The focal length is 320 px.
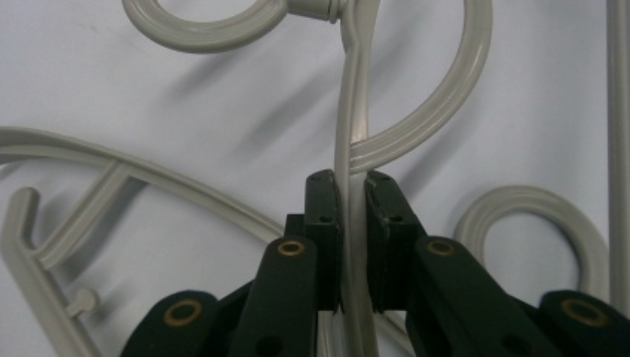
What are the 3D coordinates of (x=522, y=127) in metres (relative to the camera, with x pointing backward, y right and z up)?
(-0.153, 0.099, 0.024)

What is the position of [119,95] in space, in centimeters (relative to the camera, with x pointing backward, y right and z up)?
(-16.6, -10.2, 4.3)

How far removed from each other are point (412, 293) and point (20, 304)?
16.4 centimetres

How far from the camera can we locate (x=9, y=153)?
147mm

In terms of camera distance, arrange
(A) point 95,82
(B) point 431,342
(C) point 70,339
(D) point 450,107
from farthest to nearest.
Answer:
(A) point 95,82, (C) point 70,339, (D) point 450,107, (B) point 431,342

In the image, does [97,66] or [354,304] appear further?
[97,66]

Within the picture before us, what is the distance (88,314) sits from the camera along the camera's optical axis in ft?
0.440

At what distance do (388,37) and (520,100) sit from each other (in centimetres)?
7.3

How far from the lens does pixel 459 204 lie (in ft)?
0.467

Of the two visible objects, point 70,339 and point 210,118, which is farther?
point 210,118

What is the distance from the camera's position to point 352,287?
0.080 m

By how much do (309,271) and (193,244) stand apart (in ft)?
0.313

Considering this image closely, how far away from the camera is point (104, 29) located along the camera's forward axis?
179mm

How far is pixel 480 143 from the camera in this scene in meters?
0.151

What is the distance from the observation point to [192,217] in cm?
14.5

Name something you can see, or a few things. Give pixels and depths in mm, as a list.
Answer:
- hook (207, 29): 92 mm

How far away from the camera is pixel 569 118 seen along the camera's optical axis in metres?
0.153

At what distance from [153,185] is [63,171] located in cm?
5.0
